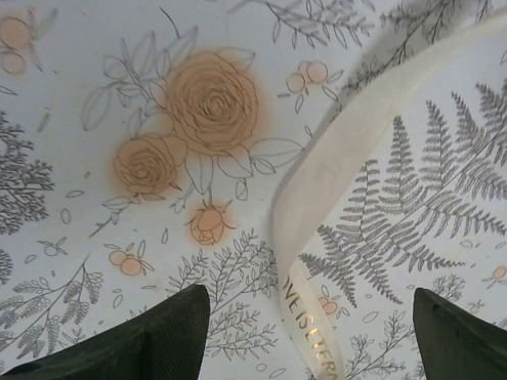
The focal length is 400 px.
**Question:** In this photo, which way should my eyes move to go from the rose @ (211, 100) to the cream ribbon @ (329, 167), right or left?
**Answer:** Right

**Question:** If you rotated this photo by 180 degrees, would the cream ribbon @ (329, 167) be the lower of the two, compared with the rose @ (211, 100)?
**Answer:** No

